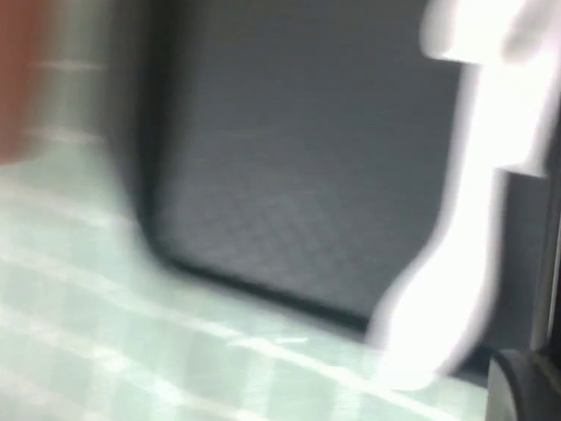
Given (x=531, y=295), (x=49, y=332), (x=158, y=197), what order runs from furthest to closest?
(x=49, y=332) → (x=158, y=197) → (x=531, y=295)

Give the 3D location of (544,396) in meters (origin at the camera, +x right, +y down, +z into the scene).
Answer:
(0.036, 0.026, 0.091)

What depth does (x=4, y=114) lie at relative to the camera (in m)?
0.384

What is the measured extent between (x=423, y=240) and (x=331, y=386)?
0.088 metres

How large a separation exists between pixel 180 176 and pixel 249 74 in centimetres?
6.7

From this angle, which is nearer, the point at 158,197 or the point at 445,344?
the point at 445,344

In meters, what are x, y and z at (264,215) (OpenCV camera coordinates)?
(-0.008, 0.003, 0.345)

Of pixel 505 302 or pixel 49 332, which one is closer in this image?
pixel 505 302

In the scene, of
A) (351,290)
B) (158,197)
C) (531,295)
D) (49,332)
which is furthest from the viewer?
(49,332)

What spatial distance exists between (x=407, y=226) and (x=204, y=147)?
11.8cm

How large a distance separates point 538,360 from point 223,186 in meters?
0.265

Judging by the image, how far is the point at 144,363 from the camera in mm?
387

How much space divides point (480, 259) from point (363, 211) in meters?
0.061

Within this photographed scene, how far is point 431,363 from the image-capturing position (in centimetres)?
29.6

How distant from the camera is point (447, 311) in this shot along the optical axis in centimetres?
28.5

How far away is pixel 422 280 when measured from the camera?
301mm

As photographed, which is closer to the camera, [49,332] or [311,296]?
[311,296]

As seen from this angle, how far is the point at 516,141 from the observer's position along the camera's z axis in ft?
0.918

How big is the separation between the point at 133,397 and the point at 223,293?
91 millimetres

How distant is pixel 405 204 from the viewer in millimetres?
311

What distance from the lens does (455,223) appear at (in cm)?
29.1

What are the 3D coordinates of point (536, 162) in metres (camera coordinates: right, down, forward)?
(0.107, -0.020, 0.279)

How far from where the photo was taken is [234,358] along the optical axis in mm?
358
